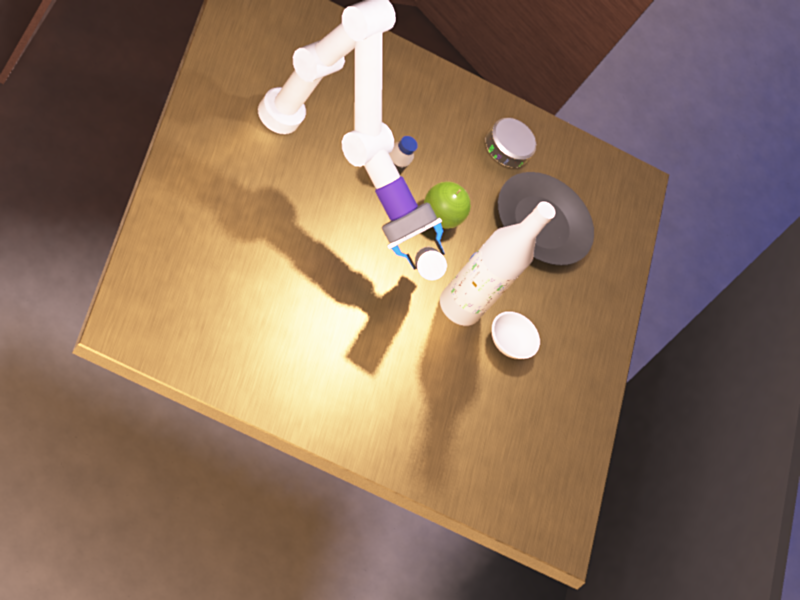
Can you tell how far the plate at <562, 230> is from the camera?
467 cm
Can you tell how far the can at <510, 142> is from the camera?
468 cm
Can you tell how far the bottle at <493, 268> is from the camera?
434 cm
Can you tell how far the surface at <399, 22> is from the camera?
570 cm
Can you tell how far the bowl at <515, 335> is from the camera?
450 cm
Can you tell how far the surface at <383, 44> is from the camera?
471 cm
is the surface at <182, 390> behind the surface at <344, 498> depth-wise
nope
Give me the depth of the surface at <485, 291>.
438 cm
